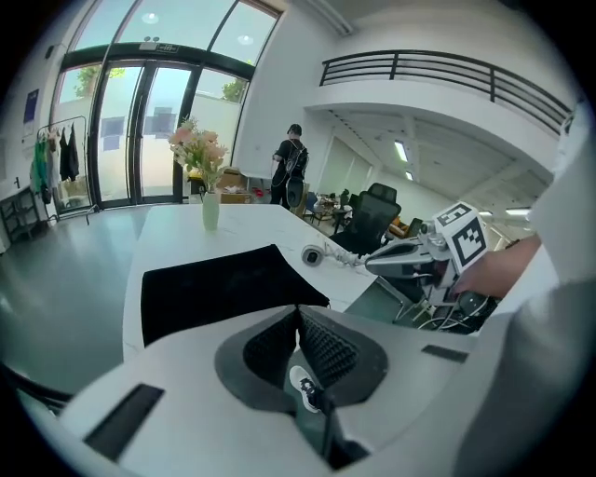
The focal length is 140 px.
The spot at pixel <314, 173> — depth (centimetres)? 359.9 centimetres
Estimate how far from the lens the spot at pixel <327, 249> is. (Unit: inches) 18.1 inches
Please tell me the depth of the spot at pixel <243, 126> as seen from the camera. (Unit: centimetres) 204.1 centimetres
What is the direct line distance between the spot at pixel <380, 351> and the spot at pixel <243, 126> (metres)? 3.015 metres
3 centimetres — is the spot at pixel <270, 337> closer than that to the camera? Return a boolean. false
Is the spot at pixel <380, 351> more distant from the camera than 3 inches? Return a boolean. false
